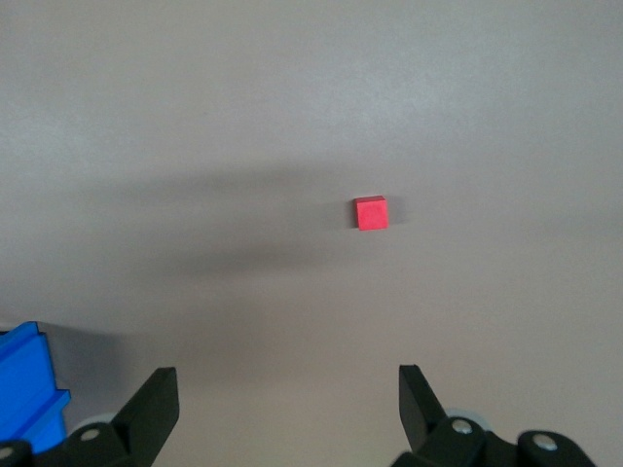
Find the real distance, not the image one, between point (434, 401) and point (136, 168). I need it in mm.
Straight-line distance, point (434, 401) to point (136, 168): 473 mm.
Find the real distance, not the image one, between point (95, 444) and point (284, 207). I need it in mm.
Straight-line distance, point (95, 444) to point (284, 207): 404 mm.
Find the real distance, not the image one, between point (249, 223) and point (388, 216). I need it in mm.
Straight-line distance, point (249, 223) to point (388, 216): 183 mm.
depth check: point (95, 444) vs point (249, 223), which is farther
Between point (95, 444) and point (249, 223), the more distant from the lens is point (249, 223).
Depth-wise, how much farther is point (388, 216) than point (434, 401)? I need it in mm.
From the viewpoint, point (388, 216) is farther than point (434, 401) by approximately 373 mm.
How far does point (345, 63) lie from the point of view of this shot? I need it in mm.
The range from the camera to point (345, 63) is 445 mm.
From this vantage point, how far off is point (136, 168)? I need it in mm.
As far as I can tell, point (136, 168) is 484 mm from the camera.
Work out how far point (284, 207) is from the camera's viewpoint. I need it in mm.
Relative to the camera, point (284, 207) sits at a depth of 493 mm.
